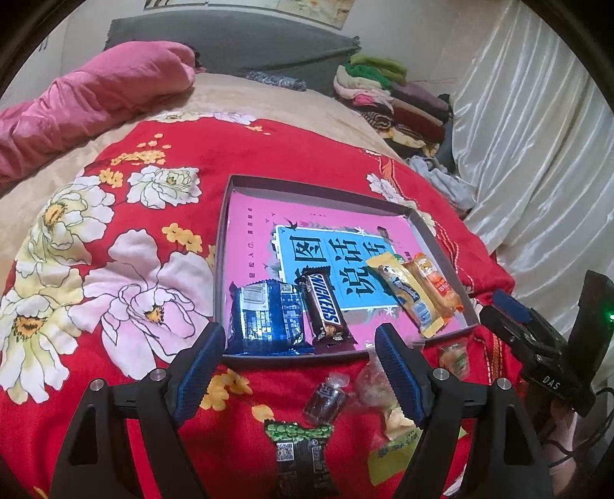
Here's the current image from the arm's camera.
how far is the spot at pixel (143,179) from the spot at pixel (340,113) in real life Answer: Roughly 108.0 cm.
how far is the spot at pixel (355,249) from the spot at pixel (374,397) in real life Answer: Roughly 18.4 cm.
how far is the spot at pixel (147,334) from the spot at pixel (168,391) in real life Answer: Roughly 10.2 cm.
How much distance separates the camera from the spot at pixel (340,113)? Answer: Roughly 101.0 cm.
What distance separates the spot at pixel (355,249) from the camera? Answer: Roughly 29.3 cm.
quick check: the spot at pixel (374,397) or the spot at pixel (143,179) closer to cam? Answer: The spot at pixel (374,397).
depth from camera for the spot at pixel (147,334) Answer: Roughly 13.9 cm.
